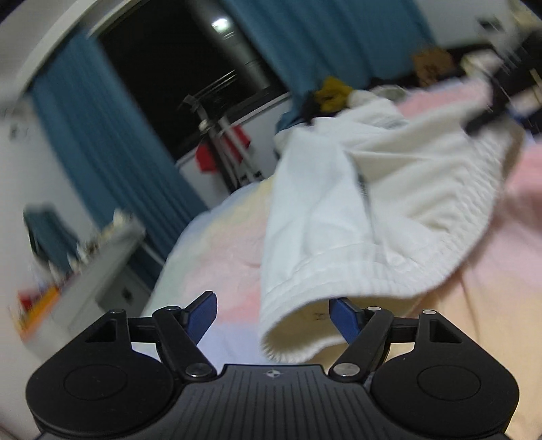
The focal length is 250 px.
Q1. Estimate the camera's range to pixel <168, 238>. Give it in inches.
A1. 76.7 in.

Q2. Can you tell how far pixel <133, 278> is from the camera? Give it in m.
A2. 1.945 m.

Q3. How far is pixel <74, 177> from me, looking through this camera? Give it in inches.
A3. 65.5 in.

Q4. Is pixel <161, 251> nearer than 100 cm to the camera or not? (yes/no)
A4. No.

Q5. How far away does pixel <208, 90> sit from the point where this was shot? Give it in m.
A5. 1.673 m.

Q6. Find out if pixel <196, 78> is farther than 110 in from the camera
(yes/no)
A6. No.

